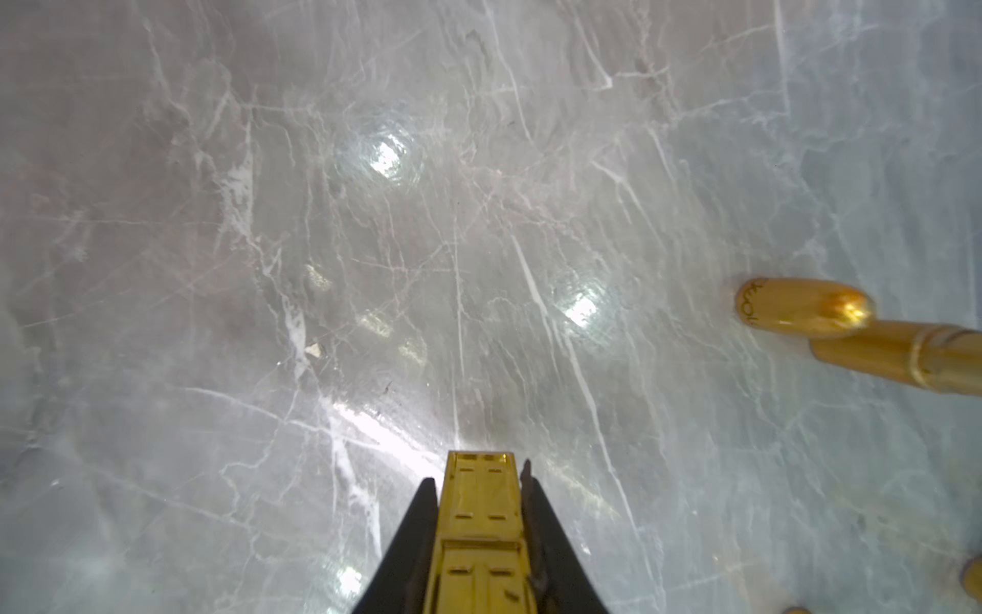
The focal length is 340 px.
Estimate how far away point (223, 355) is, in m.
0.142
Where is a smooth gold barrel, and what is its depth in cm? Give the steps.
Position in the image: (806, 308)
Endpoints: (803, 335), (807, 279)
Span in pixels = √((807 − 803)² + (335 − 279)²) = 56 px
Physical span ≈ 1.7 cm
Depth = focal length × physical span / span in pixels = 340 × 1.7 / 56 = 10.3 cm
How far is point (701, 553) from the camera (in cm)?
14.4
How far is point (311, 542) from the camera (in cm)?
14.6
